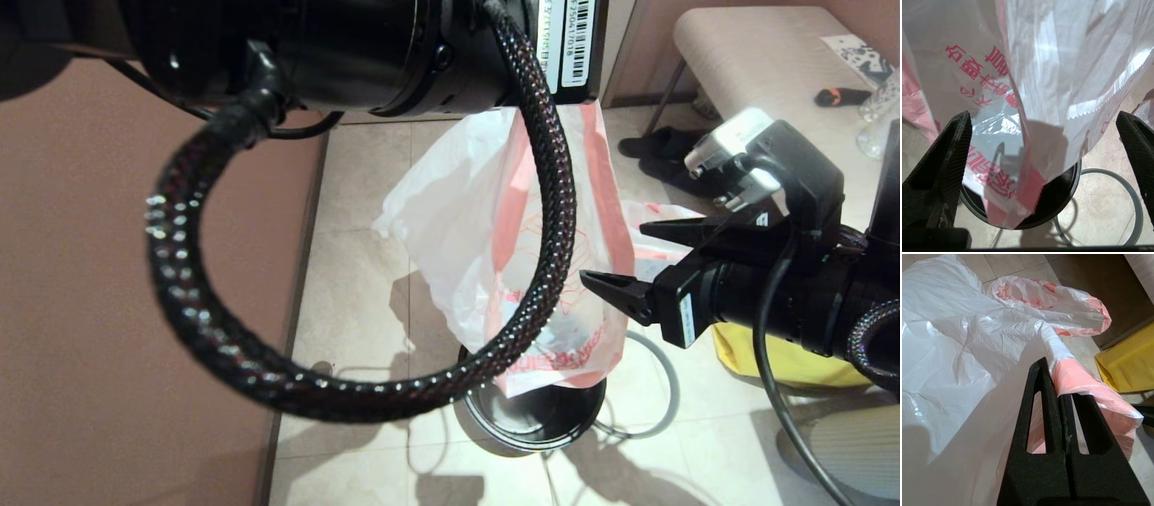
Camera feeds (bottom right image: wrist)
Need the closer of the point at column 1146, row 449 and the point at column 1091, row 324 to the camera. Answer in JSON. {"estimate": "point at column 1091, row 324"}
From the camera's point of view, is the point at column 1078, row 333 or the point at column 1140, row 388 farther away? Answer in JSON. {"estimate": "point at column 1140, row 388"}
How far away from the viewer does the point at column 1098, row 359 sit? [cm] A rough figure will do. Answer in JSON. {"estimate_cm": 98}
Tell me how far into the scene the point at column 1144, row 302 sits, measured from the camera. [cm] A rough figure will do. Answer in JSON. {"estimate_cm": 113}
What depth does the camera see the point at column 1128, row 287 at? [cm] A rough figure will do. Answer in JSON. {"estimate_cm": 112}
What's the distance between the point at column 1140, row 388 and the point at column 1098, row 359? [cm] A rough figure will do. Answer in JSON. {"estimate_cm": 17}
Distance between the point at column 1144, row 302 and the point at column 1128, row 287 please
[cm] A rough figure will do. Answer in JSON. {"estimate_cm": 8}
